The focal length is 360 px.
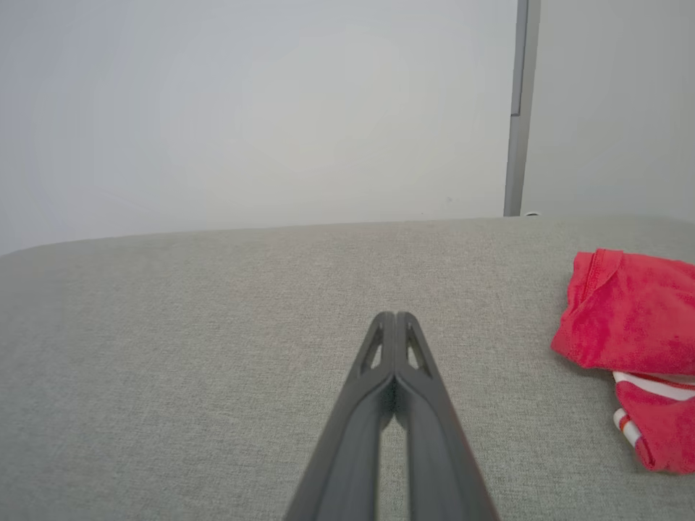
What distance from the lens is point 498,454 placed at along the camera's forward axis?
0.619ft

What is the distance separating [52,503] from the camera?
0.728 feet

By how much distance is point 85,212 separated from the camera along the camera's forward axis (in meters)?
0.77

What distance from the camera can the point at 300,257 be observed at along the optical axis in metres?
0.40

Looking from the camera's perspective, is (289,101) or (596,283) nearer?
(596,283)

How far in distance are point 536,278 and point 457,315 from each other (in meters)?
0.09

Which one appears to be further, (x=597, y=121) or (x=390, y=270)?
(x=597, y=121)

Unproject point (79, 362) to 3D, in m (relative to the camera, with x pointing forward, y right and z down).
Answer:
(0.312, -0.218, 0.084)

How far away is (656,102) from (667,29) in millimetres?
105

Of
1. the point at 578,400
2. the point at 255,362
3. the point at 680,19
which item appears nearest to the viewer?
the point at 578,400

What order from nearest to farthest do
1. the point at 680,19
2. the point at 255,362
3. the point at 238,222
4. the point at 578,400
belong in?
the point at 578,400, the point at 255,362, the point at 680,19, the point at 238,222

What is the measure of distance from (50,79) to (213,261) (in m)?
0.53

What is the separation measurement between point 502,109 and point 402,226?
31.3 centimetres

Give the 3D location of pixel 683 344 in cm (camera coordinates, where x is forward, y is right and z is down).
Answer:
(17.5, 18.8, 4.7)

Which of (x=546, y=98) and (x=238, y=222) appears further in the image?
(x=238, y=222)

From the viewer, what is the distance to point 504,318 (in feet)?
0.88

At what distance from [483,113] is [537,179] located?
0.552 feet

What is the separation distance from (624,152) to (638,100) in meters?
0.09

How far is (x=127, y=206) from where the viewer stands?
0.77 m

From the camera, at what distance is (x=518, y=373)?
225mm

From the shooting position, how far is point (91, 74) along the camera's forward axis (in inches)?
25.02

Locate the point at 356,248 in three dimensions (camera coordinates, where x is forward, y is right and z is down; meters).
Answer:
(0.402, 0.011, -0.013)

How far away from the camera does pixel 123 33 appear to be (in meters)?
0.59
